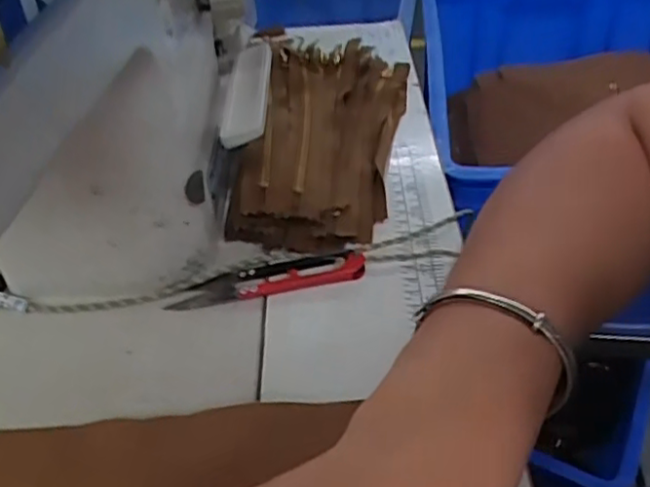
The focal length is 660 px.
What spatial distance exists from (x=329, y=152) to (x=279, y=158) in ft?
0.131

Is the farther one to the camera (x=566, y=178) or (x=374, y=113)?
(x=374, y=113)

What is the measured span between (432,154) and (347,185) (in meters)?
0.076

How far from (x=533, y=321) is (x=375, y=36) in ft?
1.449

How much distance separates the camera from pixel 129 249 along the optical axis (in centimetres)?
33.6

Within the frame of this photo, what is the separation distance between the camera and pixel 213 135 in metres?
0.371

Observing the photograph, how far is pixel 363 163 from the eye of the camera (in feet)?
1.436

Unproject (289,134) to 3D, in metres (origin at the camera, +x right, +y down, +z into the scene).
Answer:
(-0.023, -0.071, 0.433)

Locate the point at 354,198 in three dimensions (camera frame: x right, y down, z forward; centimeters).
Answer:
(1.8, -2.7, 39.9)

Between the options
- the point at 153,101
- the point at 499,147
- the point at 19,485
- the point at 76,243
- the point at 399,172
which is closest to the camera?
the point at 19,485

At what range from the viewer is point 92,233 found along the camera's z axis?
32.9 centimetres

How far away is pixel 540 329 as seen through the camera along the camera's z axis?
235 mm

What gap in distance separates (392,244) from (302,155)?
0.088 meters

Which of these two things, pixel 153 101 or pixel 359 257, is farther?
pixel 359 257

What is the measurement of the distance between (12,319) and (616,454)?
0.724 meters

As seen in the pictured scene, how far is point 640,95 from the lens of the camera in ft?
1.057

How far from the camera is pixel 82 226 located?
32.8 centimetres

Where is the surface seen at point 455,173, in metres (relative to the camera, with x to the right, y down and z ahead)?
(0.108, -0.058, 0.546)

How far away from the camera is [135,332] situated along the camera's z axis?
0.333 metres

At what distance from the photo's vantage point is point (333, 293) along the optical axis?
349 millimetres

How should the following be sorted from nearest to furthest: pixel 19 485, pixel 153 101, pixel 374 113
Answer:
pixel 19 485
pixel 153 101
pixel 374 113

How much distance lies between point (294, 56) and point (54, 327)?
0.272m

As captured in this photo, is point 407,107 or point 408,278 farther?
point 407,107
